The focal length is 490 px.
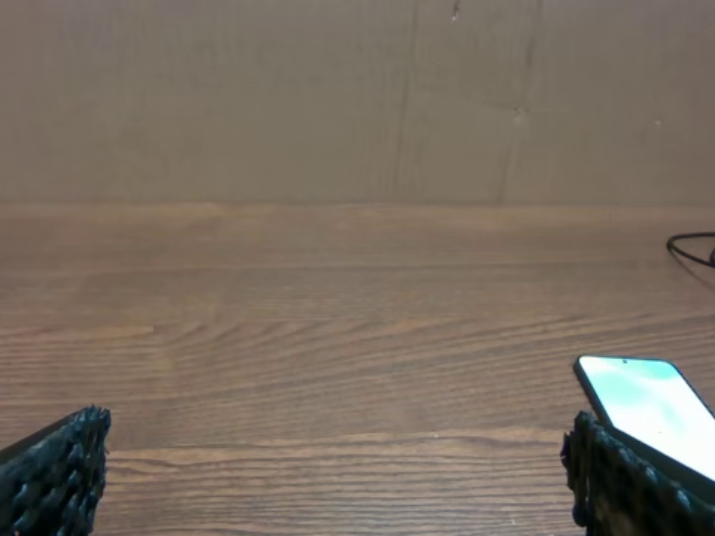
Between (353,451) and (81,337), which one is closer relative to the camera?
(353,451)

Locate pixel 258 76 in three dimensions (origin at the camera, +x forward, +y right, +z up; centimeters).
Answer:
(53.3, -11.0, 21.2)

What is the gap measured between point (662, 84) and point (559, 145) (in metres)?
0.141

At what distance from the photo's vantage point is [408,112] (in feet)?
1.894

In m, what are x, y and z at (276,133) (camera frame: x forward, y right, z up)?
(0.566, -0.096, 0.158)

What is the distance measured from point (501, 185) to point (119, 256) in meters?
0.466

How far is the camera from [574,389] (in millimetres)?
354

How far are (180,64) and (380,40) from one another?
21.9 centimetres

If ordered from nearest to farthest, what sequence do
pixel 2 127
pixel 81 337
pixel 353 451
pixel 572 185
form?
pixel 353 451 → pixel 81 337 → pixel 2 127 → pixel 572 185

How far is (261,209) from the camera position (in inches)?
22.92

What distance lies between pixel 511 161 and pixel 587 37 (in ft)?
0.526

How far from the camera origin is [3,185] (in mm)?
546

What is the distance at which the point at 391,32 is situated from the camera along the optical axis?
0.532 m

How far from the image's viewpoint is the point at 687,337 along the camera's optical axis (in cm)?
41.9

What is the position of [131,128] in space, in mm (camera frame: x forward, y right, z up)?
(539, -255, 157)

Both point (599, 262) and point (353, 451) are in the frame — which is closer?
point (353, 451)

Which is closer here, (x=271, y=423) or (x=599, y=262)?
(x=271, y=423)

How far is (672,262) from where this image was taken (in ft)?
1.757

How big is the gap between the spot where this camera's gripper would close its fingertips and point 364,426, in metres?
0.226

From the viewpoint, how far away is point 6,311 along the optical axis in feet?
1.258

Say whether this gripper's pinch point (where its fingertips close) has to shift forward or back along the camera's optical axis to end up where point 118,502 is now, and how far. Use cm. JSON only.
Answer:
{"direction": "forward", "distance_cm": 15.8}

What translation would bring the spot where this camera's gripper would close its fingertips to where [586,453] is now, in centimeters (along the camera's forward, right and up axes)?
(0.0, 4.8, -0.2)

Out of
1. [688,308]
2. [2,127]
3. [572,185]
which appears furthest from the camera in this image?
[572,185]

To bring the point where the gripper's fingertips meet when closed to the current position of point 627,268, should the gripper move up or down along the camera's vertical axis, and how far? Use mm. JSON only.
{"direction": "up", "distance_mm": 33}

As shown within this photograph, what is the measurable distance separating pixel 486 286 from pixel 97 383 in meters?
0.339

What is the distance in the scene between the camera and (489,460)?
294 millimetres

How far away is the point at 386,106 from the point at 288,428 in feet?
1.318
